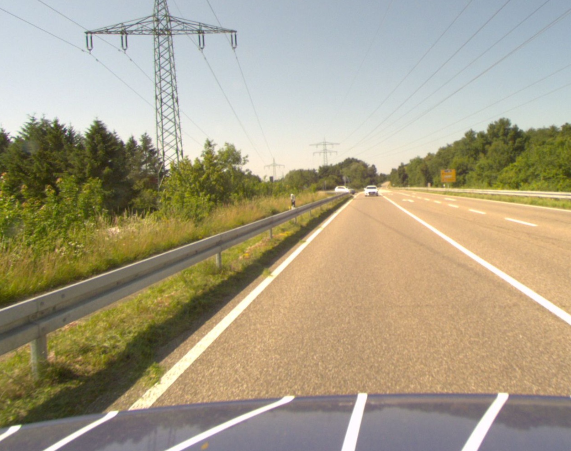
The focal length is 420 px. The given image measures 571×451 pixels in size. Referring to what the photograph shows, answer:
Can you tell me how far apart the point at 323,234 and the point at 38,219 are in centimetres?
796

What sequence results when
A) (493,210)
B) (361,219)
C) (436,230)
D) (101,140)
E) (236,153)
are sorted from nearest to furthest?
(436,230), (361,219), (493,210), (236,153), (101,140)

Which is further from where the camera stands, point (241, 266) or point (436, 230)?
point (436, 230)

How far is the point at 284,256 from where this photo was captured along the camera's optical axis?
10238mm

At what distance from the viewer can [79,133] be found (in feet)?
190

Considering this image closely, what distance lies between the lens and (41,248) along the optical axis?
10215 mm

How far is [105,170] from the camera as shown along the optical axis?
53555 mm

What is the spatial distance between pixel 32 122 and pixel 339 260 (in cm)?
6759

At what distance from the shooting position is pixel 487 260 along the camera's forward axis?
8.33 meters

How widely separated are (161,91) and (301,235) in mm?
37686

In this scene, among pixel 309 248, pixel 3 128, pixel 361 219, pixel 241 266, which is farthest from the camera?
pixel 3 128

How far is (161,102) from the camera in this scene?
4598 cm

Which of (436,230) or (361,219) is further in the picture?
(361,219)

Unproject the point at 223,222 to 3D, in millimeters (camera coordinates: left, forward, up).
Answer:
(2313, 17972, 154)

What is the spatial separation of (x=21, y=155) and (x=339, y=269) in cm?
6522

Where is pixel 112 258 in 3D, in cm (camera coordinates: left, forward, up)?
(384, 1071, -70)

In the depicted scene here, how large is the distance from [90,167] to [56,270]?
158 ft

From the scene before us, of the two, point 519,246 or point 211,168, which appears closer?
point 519,246

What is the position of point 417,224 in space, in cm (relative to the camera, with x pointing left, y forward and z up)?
(-546, 1625, 2)

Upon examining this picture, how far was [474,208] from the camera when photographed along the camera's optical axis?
77.9ft

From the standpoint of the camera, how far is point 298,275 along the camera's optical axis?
7995 mm

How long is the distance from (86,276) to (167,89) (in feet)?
126

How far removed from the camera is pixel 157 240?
1270cm
